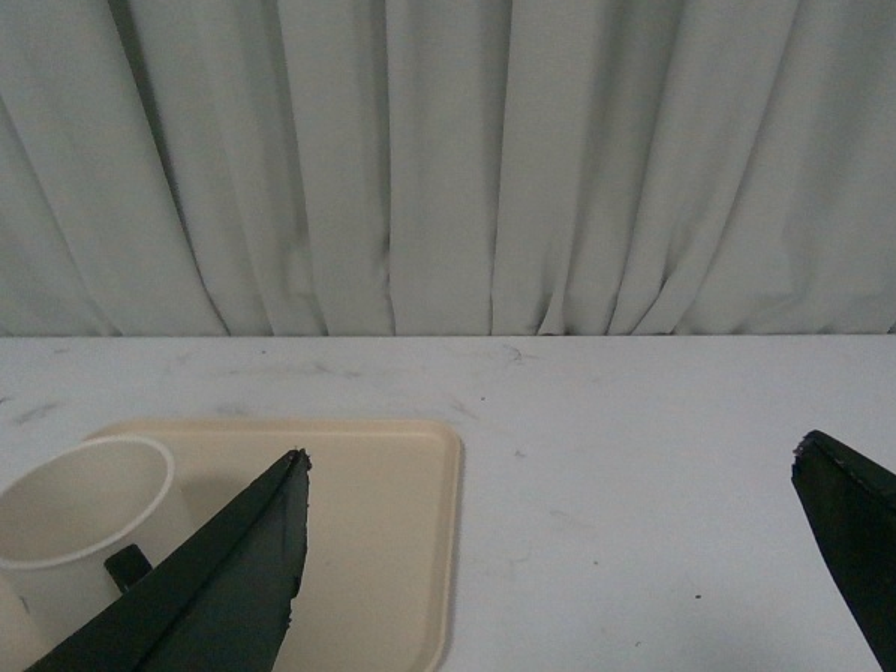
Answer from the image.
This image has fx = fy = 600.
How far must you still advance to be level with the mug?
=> 7.7 in.
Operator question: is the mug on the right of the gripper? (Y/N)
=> N.
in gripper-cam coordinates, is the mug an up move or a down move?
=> Down.
